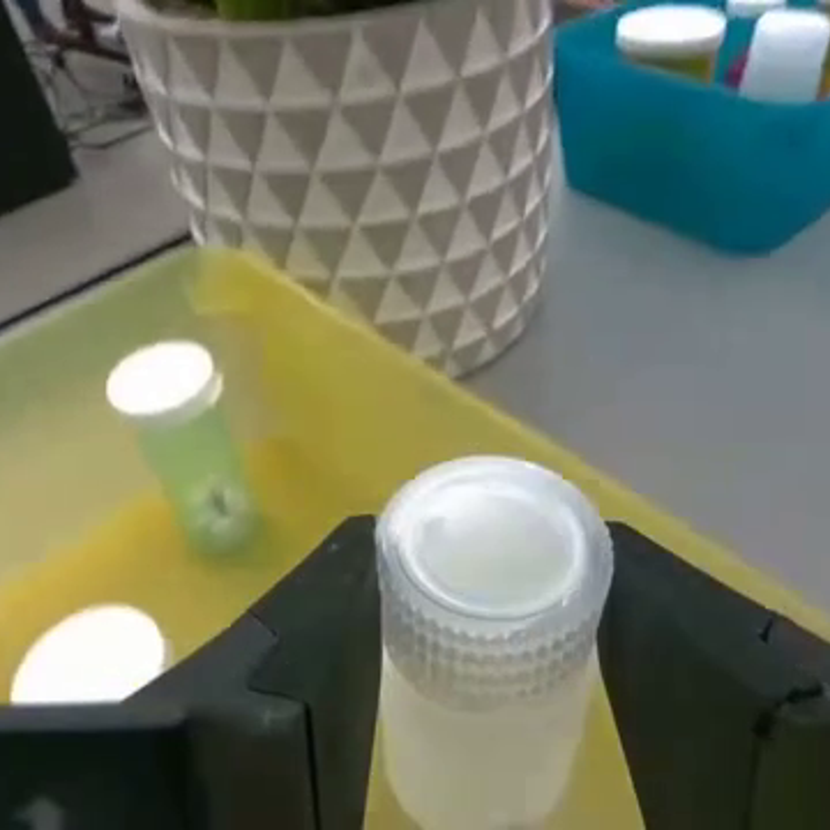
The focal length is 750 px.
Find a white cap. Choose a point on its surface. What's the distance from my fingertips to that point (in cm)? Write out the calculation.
Where the fingertips would meet: pixel (490, 552), depth ≈ 11.0 cm
White cap: pixel (100, 655), depth ≈ 12.9 cm
Forward = object depth − fingertip depth = 12.9 − 11.0 = 1.9 cm
Right of the fingertips ≈ -6.6 cm
Down from the fingertips ≈ 2.2 cm
Distance = √(forward² + right² + down²) = √(1.9² + (-6.6)² + 2.2²) = 7.2 cm
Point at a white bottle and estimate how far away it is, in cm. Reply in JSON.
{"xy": [494, 538], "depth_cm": 9.5}
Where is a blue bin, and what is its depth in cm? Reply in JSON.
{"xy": [725, 164], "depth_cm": 28.5}
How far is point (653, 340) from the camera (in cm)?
27.4
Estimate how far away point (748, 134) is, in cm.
27.1
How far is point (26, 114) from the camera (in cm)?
213.2
